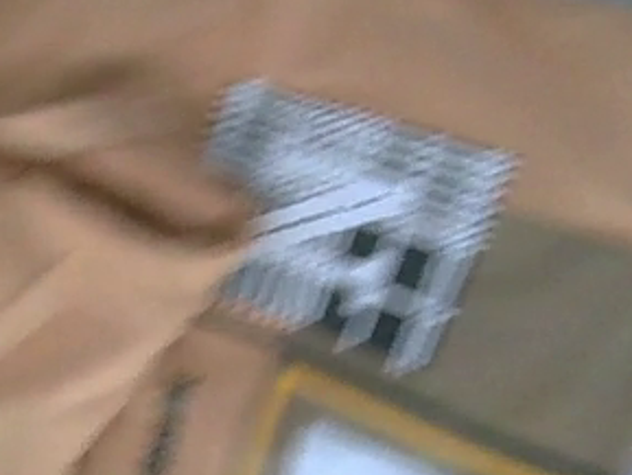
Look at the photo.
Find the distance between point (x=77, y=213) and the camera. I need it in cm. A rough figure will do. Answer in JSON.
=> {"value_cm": 20}
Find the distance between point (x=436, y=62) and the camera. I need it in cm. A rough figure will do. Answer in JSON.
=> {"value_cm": 22}
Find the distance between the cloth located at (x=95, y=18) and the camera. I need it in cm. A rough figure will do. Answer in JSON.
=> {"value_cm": 24}
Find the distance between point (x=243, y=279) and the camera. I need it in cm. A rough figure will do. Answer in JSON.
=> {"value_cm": 23}
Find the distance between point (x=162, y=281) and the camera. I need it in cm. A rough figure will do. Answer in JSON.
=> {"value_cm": 21}
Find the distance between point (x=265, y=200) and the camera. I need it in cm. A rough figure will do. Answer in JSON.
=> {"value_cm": 23}
